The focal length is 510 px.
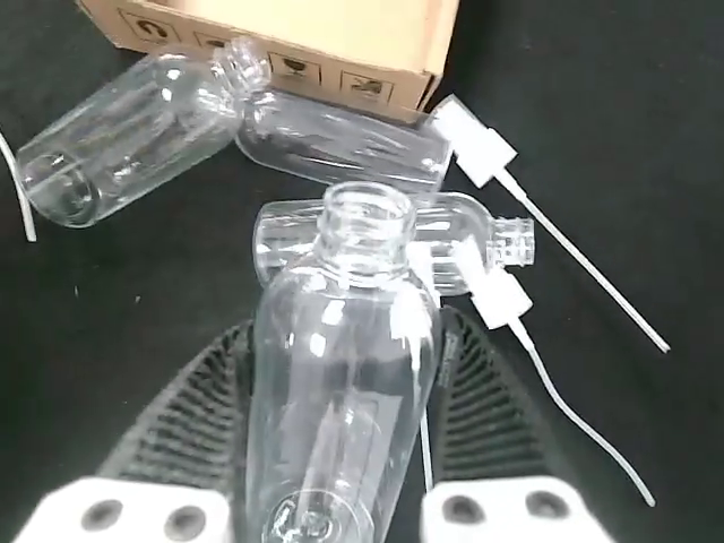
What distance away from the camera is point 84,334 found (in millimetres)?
236

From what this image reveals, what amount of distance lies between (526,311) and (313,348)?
6.14 inches

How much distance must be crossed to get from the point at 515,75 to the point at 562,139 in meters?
0.039

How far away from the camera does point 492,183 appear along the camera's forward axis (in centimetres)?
24.8

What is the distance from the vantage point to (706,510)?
24.1 centimetres

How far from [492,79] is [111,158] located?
0.177 metres

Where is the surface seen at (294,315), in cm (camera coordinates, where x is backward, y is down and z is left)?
(-12.1, 1.2, 1.4)

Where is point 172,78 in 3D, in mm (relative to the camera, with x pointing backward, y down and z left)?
(-186, -67, 66)

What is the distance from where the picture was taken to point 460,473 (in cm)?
8.7

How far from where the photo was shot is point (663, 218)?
25.1cm

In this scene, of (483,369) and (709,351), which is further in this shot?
(709,351)

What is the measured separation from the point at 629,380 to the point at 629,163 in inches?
4.12

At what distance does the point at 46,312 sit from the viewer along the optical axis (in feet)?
0.775

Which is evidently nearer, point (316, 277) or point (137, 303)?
point (316, 277)

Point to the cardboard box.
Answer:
[282, 35]

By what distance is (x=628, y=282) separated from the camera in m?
0.248

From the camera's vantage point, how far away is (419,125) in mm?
224

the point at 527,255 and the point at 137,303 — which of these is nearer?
the point at 527,255
